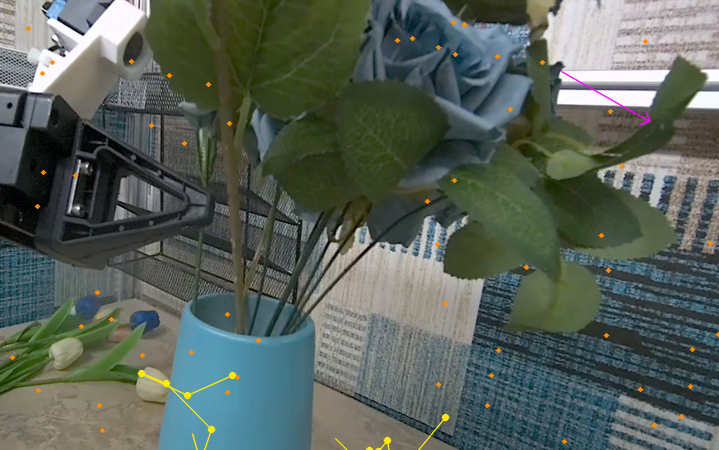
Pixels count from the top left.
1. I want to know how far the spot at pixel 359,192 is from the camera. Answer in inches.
7.8 inches.
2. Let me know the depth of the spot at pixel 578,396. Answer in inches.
22.6 inches.
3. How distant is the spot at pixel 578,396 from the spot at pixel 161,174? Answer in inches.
20.1 inches.
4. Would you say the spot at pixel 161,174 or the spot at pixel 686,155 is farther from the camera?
The spot at pixel 686,155.
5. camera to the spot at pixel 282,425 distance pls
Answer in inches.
8.9 inches.
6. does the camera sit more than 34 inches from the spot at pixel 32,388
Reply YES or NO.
NO.
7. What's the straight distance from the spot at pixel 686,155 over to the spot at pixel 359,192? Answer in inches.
17.3 inches.
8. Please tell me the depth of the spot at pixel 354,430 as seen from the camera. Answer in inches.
22.5 inches.
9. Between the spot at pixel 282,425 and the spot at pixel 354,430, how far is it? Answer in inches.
14.6 inches.
